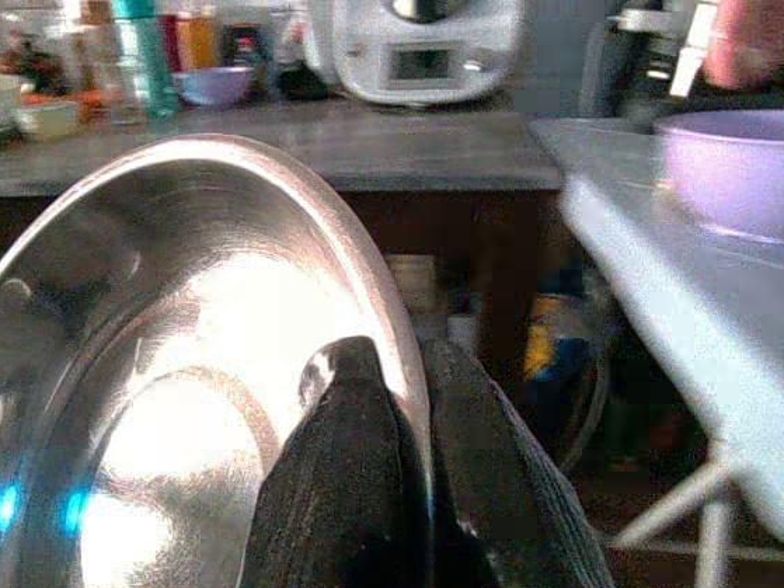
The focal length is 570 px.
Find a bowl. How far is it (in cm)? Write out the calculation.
Pixel: (218, 87)
Edge pixels: (179, 89), (251, 84)
Apparent span = √((251 − 179)² + (89 − 84)²) = 72 px
Physical span ≈ 12.8 cm
Distance = focal length × physical span ÷ apparent span = 570 × 12.8 ÷ 72 = 101.3 cm
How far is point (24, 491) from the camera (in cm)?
17.1
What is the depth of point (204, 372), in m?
0.15
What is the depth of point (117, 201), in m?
0.15
